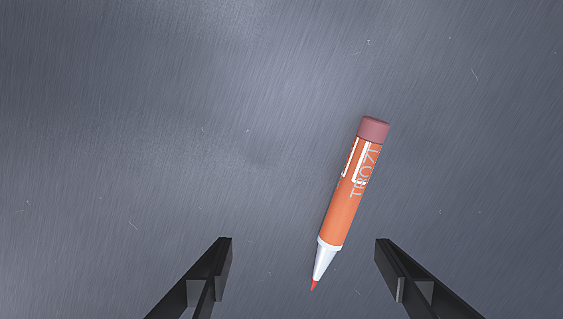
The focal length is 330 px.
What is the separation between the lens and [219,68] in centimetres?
21.3

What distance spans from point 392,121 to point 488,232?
12.3 cm

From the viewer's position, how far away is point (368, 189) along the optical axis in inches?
9.56

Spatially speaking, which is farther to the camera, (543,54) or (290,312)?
(290,312)

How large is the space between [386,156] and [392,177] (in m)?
0.017

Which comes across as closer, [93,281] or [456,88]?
[456,88]

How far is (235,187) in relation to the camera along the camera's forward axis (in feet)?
0.786

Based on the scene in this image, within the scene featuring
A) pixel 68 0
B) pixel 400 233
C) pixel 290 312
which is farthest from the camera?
pixel 290 312

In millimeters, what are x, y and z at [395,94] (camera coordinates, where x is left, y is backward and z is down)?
(-76, -221, -44)

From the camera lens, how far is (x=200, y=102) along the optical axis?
220mm

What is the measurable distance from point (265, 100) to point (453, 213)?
16.6cm

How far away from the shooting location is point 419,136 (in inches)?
9.10

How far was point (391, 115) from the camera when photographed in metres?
0.226

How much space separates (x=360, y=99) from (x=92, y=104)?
178 mm

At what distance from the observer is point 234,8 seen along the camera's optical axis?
0.202m

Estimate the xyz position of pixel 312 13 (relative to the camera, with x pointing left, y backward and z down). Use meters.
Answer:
(-0.019, -0.204, -0.090)

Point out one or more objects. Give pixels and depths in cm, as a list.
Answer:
- marker [349, 191]: 22.3 cm

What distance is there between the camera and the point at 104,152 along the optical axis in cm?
22.9
